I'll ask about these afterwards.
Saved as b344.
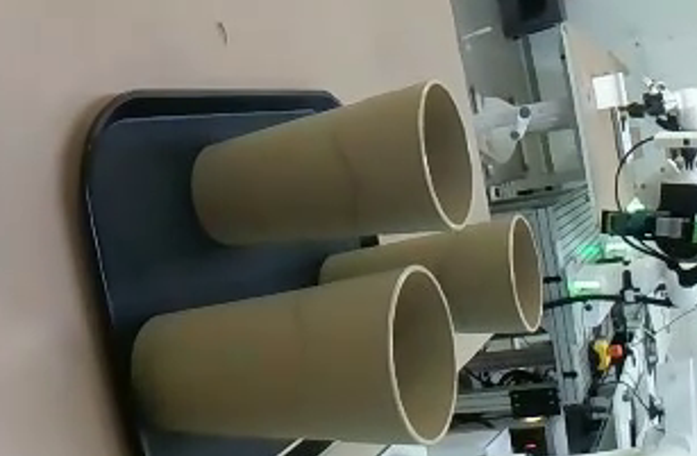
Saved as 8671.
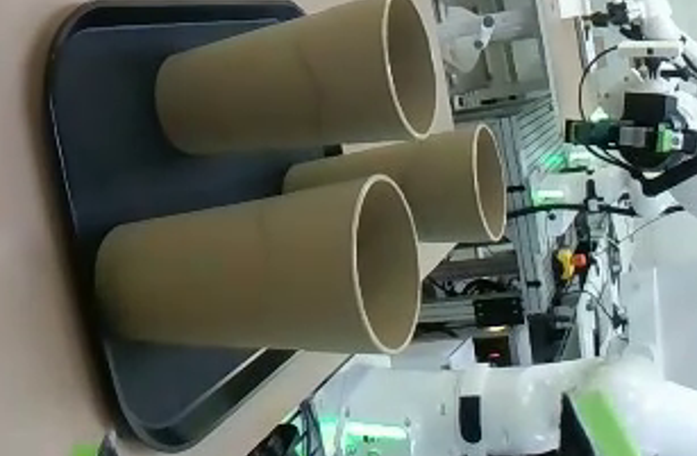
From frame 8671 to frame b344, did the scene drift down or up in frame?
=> Down
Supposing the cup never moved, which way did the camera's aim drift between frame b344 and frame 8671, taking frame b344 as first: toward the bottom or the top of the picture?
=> The bottom
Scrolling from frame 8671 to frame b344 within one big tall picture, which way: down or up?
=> Up
